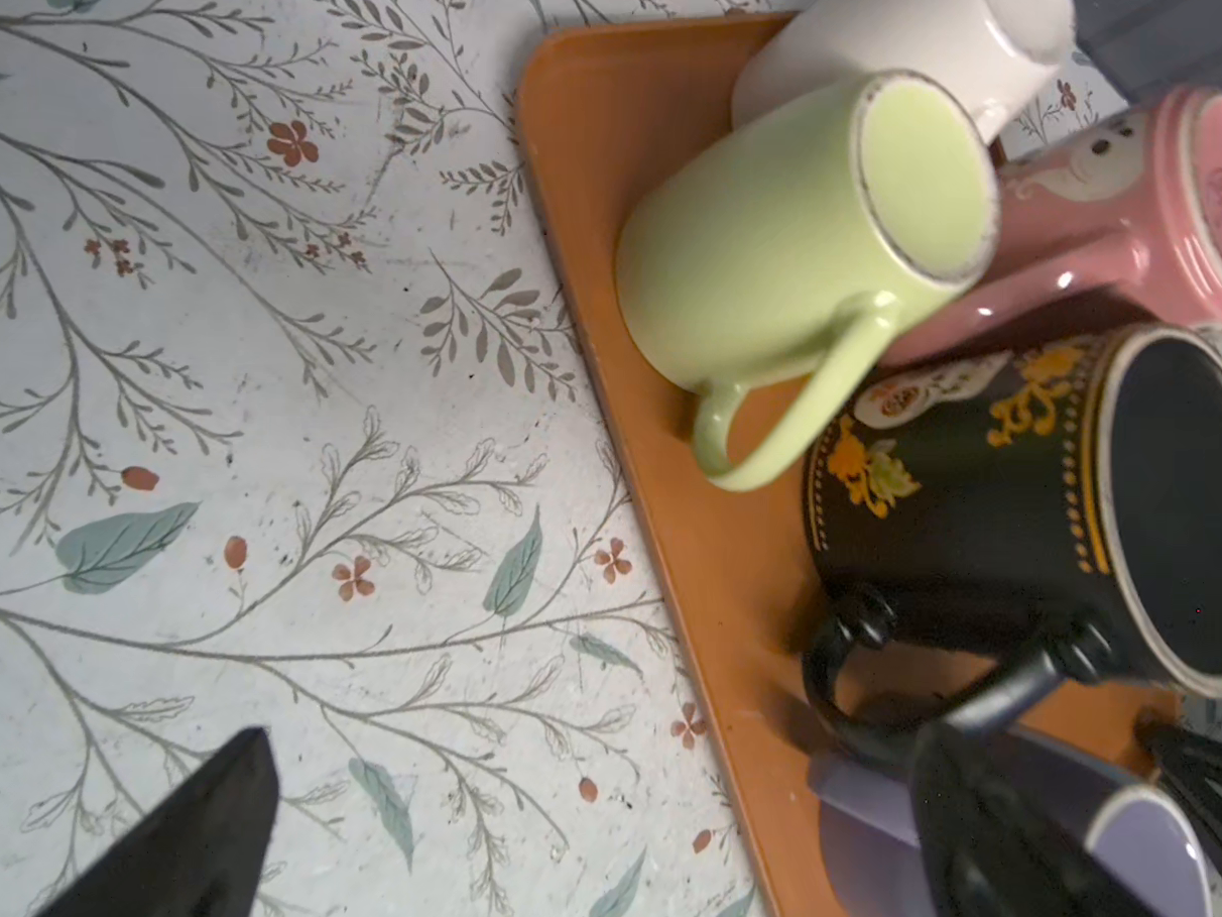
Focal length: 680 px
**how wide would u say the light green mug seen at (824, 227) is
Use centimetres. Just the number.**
8.3

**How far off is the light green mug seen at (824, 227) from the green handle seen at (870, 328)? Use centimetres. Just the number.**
3.0

